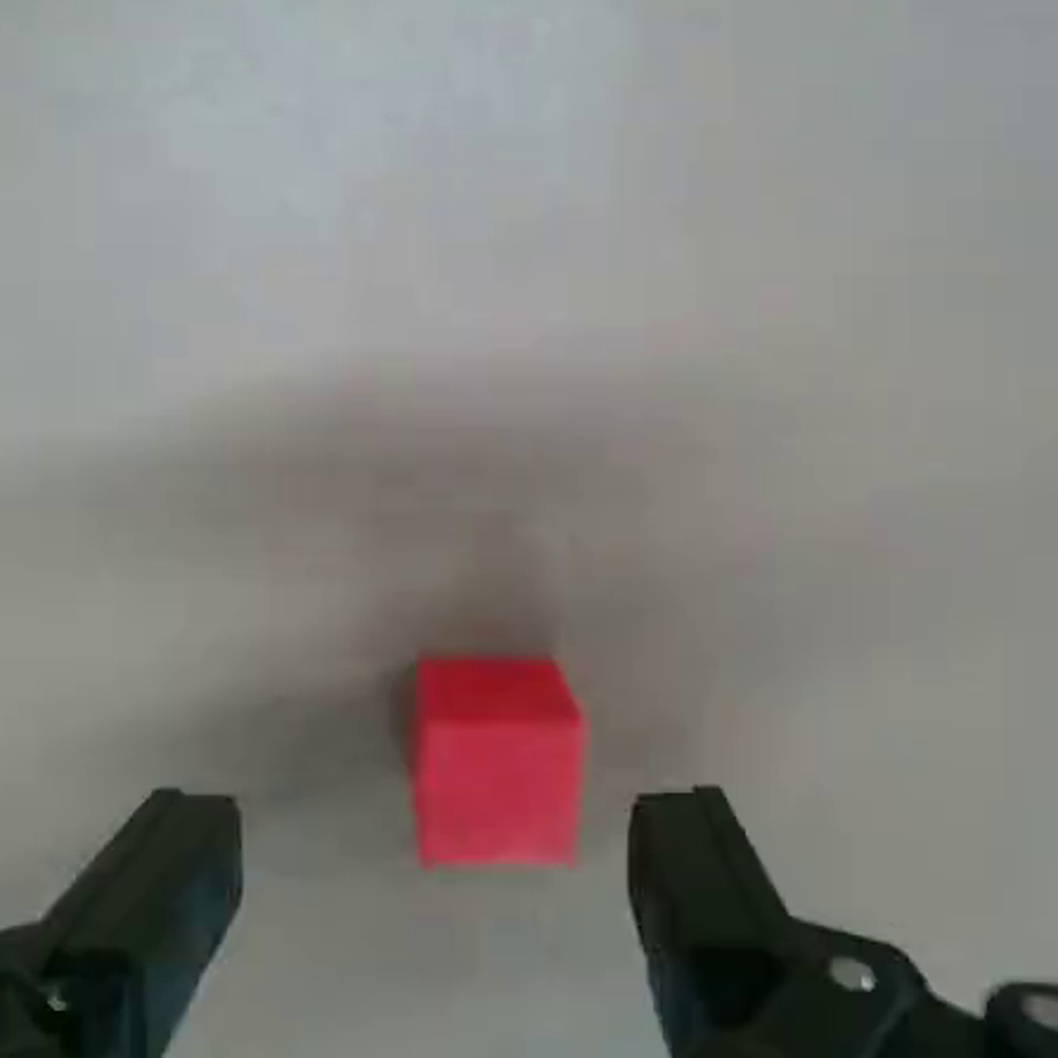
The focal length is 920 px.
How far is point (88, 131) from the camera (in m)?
0.187
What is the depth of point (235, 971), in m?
0.240
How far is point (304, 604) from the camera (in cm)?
21.8
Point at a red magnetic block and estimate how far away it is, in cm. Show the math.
Pixel: (493, 758)
Edge pixels: (496, 657), (500, 866)
Span in pixels = √((500 - 496)² + (866 - 657)²) = 209 px
Real span ≈ 4.8 cm
Depth = focal length · real span / span in pixels = 920 · 4.8 / 209 = 21.1 cm
